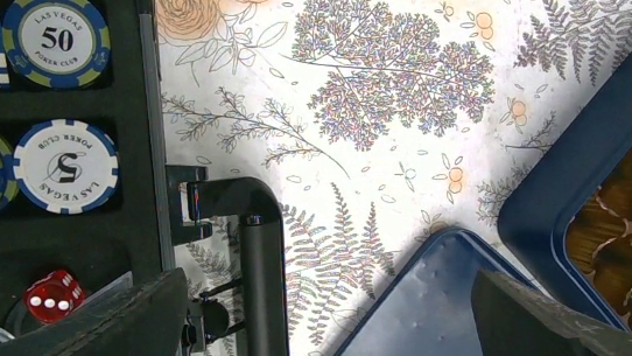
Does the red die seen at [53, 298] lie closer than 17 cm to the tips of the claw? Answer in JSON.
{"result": true}
